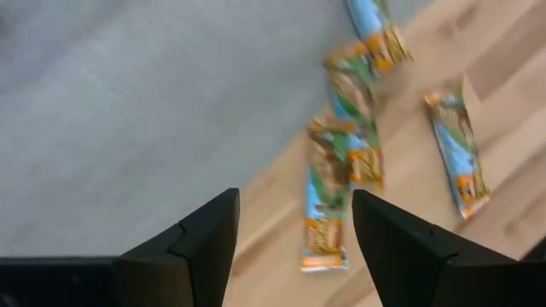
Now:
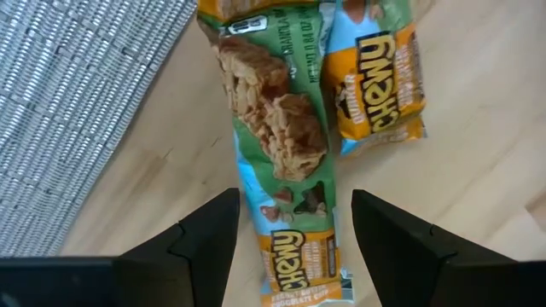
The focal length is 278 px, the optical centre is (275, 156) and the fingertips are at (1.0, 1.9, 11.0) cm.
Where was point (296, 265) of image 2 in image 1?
[324, 237]
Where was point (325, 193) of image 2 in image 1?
[341, 202]
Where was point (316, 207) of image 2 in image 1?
[336, 207]
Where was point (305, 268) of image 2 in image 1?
[327, 240]
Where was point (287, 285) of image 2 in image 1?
[318, 248]
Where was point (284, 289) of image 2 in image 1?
[316, 251]
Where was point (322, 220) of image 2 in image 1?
[338, 214]
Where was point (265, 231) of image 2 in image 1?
[311, 216]
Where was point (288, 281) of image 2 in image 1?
[319, 246]
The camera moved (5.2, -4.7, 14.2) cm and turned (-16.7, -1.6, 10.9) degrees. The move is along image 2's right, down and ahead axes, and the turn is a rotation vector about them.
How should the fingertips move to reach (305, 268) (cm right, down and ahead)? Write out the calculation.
Same point in image 1: (327, 240)
Lens distortion: small
With the camera's turn undone = (327, 240) rotated by (16.7, 1.6, -10.9) degrees = (340, 146)
Parallax in y = 146 - 268 = -122 px
Pixels from centre = 146 - 156 = -10 px
Depth = (focal length × move down - pixels from centre × move ahead) / parallax = (278 × (-4.7) - (-10) × 14.2) / (-122) = (-1306.6 - (-142)) / (-122) = -1164.6 / (-122) = 9.5 cm
Right of the camera = (x - centre x) × depth / focal length = (305 - 275) × 9.5 / 278 = 1.0 cm
Down from the camera = (y - centre y) × depth / focal length = (268 - 156) × 9.5 / 278 = 3.8 cm
Offset = (right, down, depth) - fingertips = (1.0, 3.8, 9.5) - (1.0, 1.9, 11.0) = (0.0, 1.9, -1.5) cm
Between the fingers? maybe
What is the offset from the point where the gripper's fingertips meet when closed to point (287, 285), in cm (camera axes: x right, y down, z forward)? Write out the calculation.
Same point in image 1: (318, 248)
Lens distortion: small
With the camera's turn undone = (318, 248) rotated by (16.7, 1.6, -10.9) degrees = (332, 155)
Parallax in y = 155 - 285 = -130 px
Pixels from centre = 155 - 156 = -1 px
Depth = (focal length × move down - pixels from centre × move ahead) / parallax = (278 × (-4.7) - (-1) × 14.2) / (-130) = (-1306.6 - (-14.2)) / (-130) = -1292.4 / (-130) = 9.9 cm
Right of the camera = (x - centre x) × depth / focal length = (287 - 275) × 9.9 / 278 = 0.4 cm
Down from the camera = (y - centre y) × depth / focal length = (285 - 156) × 9.9 / 278 = 4.6 cm
Offset = (right, down, depth) - fingertips = (0.4, 4.6, 9.9) - (1.0, 1.9, 11.0) = (-0.6, 2.7, -1.1) cm
Between the fingers? no
